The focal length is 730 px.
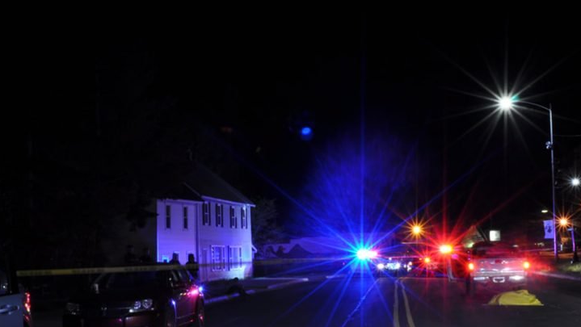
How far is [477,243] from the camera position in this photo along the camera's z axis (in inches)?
1099

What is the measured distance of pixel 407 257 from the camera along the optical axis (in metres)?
50.2

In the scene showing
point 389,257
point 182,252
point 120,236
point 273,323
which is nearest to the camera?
point 273,323

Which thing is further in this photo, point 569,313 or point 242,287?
point 242,287

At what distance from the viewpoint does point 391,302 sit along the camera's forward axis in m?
21.7

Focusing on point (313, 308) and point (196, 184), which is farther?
point (196, 184)

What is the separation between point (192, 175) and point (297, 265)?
22.4 m

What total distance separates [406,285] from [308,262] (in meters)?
38.6

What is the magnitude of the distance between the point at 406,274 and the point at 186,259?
14.5 meters

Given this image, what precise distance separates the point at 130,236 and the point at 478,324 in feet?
85.1

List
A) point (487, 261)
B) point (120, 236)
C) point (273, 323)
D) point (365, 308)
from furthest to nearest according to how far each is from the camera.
1. point (120, 236)
2. point (487, 261)
3. point (365, 308)
4. point (273, 323)

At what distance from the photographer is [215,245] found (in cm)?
4598

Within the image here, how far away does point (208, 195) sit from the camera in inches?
1738

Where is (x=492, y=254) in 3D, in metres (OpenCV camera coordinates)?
(7.02, 3.18, 24.81)

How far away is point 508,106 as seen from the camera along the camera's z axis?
3023 cm

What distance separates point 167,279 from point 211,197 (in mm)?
30427

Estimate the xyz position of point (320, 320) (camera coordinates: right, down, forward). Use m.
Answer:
(0.70, 3.70, 16.99)

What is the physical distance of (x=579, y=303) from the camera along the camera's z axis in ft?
65.3

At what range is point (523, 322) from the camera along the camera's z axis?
50.0 ft

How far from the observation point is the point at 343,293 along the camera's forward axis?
27585 mm

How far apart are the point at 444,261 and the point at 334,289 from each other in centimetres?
852

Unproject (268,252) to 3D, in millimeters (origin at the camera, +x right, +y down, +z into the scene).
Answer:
(-1959, 8017, 65280)
